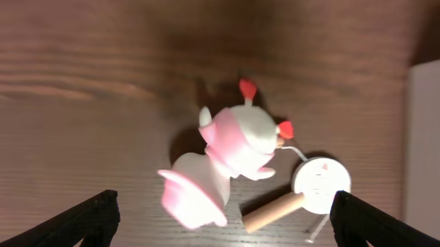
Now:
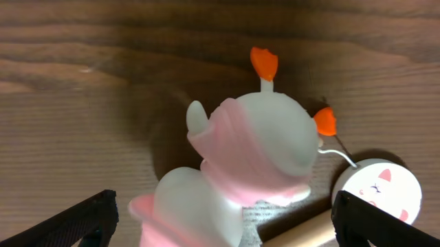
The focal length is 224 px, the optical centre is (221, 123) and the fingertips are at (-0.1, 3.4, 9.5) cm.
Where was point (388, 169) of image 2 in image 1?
[328, 162]
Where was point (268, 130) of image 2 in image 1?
[247, 125]
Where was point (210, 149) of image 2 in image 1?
[212, 137]
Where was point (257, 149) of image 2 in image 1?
[240, 136]
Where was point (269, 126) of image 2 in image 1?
[248, 123]
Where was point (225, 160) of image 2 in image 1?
[219, 143]
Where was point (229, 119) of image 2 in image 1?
[225, 120]
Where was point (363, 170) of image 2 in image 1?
[310, 162]
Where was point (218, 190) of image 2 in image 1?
[214, 164]
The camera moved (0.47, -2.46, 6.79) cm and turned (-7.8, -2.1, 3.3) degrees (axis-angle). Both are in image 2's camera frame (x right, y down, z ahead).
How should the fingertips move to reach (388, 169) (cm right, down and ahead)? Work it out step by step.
In image 1: (328, 162)
Lens distortion: small
Without the rotation = (328, 162) rotated by (7.8, 2.1, -3.3) degrees = (338, 125)
Disparity in x = 338 − 388 = -50 px
Pixels from centre = 338 − 221 = 117 px
Depth = (focal length × move right − pixels from centre × move ahead) / disparity = (224 × 0.47 − 117 × 6.79) / (-50) = (105.28 − 794.43) / (-50) = -689.15 / (-50) = 13.8 cm
Right of the camera ≈ 10.5 cm
Down from the camera ≈ 2.8 cm
From the fingertips = (right, down, depth) − fingertips = (10.5, 2.8, 13.8) − (-0.1, 3.4, 9.5) = (10.6, -0.6, 4.3) cm
Would the fingertips close on that exact spot? no
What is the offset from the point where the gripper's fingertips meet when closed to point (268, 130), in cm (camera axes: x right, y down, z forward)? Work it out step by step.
In image 1: (247, 125)
Lens distortion: small
Without the rotation = (247, 125) rotated by (7.8, 2.1, -3.3) degrees = (255, 93)
Disparity in y = 93 − 130 = -37 px
Pixels from centre = 93 − 123 = -30 px
Depth = (focal length × move down − pixels from centre × move ahead) / disparity = (224 × (-2.46) − (-30) × 6.79) / (-37) = (-551.04 − (-203.7)) / (-37) = -347.34 / (-37) = 9.4 cm
Right of the camera = (x − centre x) × depth / focal length = (268 − 221) × 9.4 / 224 = 2.0 cm
Down from the camera = (y − centre y) × depth / focal length = (130 − 123) × 9.4 / 224 = 0.3 cm
From the fingertips = (right, down, depth) − fingertips = (2.0, 0.3, 9.4) − (-0.1, 3.4, 9.5) = (2.1, -3.1, -0.1) cm
Would the fingertips close on that exact spot? no
